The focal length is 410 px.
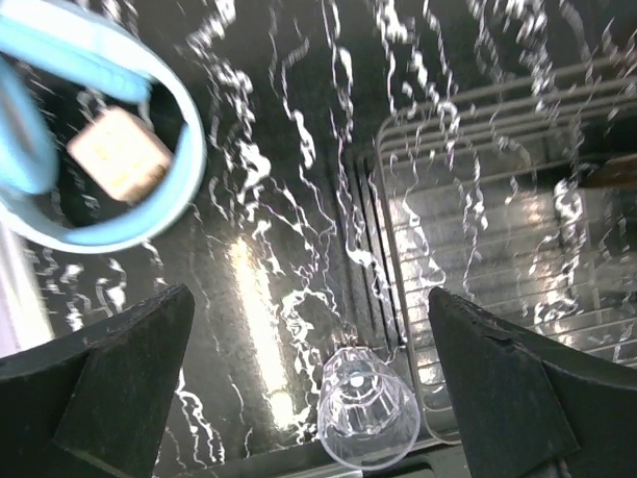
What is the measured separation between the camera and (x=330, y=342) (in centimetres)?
41.0

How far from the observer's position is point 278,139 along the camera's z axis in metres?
0.391

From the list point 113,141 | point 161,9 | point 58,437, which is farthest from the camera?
point 161,9

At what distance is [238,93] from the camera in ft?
1.266

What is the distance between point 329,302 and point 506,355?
1.051 feet

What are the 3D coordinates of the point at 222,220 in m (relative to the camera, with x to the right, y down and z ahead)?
(-0.094, -0.018, 0.395)

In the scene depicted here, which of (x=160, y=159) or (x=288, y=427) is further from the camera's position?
(x=288, y=427)

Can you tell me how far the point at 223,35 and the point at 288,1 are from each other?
70mm

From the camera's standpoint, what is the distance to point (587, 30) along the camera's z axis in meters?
0.395

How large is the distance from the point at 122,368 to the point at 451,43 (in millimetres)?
409

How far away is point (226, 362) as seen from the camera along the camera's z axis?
0.407m

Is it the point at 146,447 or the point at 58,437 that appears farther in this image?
the point at 146,447

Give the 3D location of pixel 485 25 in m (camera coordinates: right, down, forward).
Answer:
(0.162, -0.208, 0.391)

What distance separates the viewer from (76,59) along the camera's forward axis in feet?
0.962

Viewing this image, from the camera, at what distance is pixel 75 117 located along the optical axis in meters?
0.380

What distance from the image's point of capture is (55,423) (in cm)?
6.9

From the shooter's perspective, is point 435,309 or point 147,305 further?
point 435,309

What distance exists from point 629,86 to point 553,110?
0.265 feet

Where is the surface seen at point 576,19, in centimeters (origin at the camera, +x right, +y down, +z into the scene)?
(25.3, -21.5, 39.4)

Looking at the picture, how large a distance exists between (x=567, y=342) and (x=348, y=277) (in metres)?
0.242

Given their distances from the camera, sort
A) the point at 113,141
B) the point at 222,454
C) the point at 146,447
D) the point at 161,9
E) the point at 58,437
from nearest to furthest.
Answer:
the point at 58,437 → the point at 146,447 → the point at 113,141 → the point at 161,9 → the point at 222,454

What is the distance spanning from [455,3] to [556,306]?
32.0 cm

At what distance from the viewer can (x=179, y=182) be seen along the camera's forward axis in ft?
1.148
